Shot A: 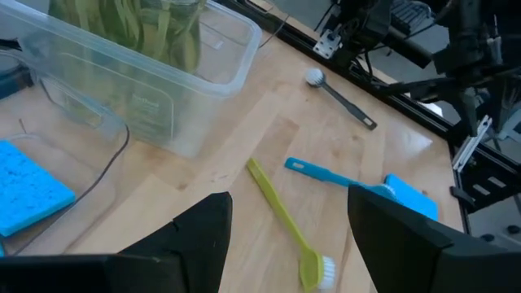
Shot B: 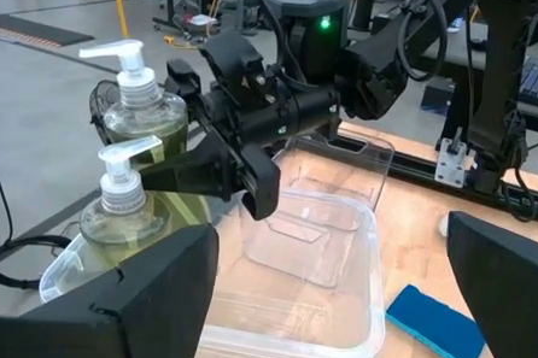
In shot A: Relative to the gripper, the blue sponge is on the left.
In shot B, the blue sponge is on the right.
